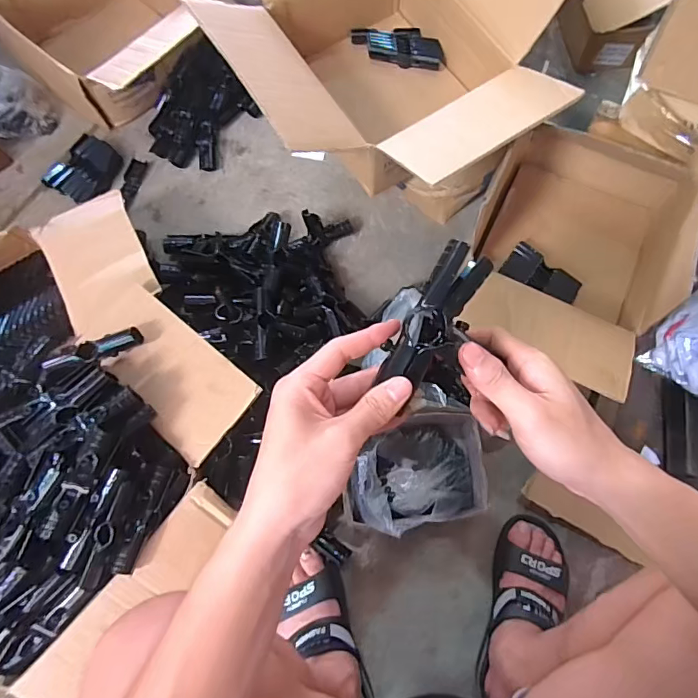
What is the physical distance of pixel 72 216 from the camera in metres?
0.83

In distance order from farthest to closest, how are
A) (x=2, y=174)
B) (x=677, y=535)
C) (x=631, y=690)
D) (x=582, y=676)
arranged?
(x=2, y=174) → (x=582, y=676) → (x=631, y=690) → (x=677, y=535)

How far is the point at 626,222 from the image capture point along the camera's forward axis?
811 millimetres

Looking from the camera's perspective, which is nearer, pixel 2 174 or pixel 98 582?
pixel 98 582

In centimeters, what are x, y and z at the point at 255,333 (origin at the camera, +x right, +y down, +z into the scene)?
(-13.9, -2.7, 74.2)

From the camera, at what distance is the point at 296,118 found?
60.1cm

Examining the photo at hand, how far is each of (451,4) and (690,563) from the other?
828 mm

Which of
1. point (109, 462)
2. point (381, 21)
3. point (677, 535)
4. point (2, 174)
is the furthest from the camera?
point (2, 174)

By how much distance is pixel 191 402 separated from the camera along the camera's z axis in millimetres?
678

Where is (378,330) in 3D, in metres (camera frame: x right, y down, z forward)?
(0.022, -0.014, 0.328)

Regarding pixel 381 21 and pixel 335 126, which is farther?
pixel 381 21

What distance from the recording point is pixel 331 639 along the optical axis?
2.102ft

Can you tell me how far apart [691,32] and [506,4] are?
10.06 inches

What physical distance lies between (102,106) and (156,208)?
0.23 meters

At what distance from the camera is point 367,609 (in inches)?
28.44

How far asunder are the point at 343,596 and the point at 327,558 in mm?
67

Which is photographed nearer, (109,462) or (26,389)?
(109,462)

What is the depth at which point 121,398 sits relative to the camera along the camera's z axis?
24.59 inches

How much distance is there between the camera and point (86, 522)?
0.60 m

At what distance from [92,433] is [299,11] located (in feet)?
2.34

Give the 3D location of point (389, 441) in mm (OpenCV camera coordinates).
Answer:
(66, 138, 725)

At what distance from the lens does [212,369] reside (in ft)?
2.24

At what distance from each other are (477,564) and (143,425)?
20.78 inches
